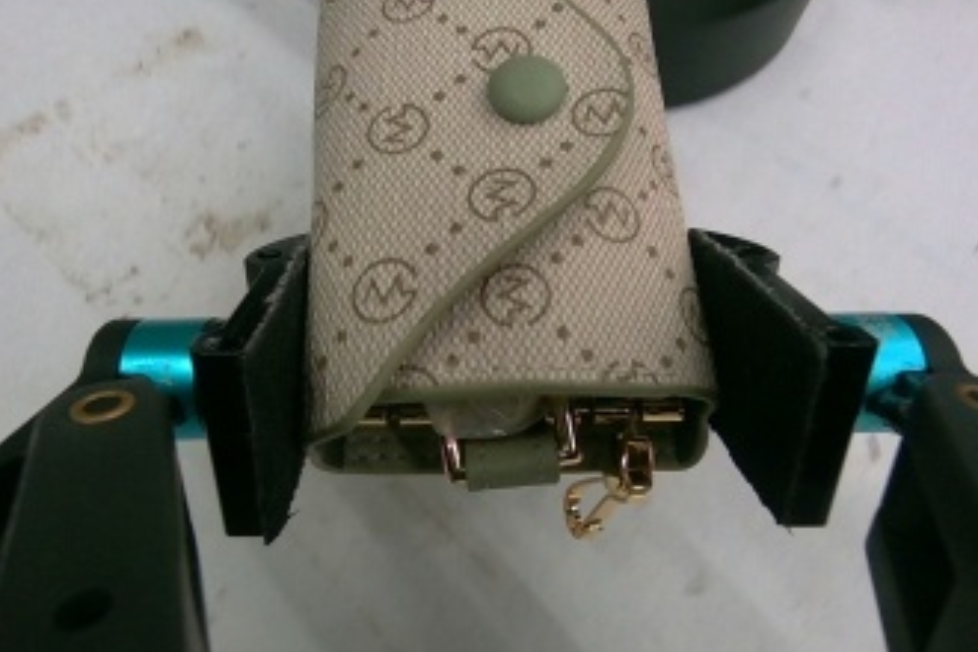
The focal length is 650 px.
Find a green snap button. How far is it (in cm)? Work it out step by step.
Location: (526, 81)
Opposite edges: (490, 90), (567, 90)
Apparent size = 567 − 490 = 77 px
True size ≈ 1.1 cm
Distance = focal length × true size / apparent size = 650 × 1.1 / 77 = 9.3 cm
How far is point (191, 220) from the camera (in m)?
0.164
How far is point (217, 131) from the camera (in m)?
0.178
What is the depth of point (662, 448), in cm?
9.3
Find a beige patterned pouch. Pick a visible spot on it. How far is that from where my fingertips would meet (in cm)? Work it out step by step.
Where the fingertips would meet: at (503, 351), depth ≈ 11.2 cm
Beige patterned pouch: at (508, 342), depth ≈ 8.4 cm
Forward = object depth − fingertip depth = 8.4 − 11.2 = -2.8 cm
Right of the fingertips ≈ -0.2 cm
Down from the fingertips ≈ -0.3 cm
Total distance = √(forward² + right² + down²) = √((-2.8)² + (-0.2)² + (-0.3)²) = 2.8 cm
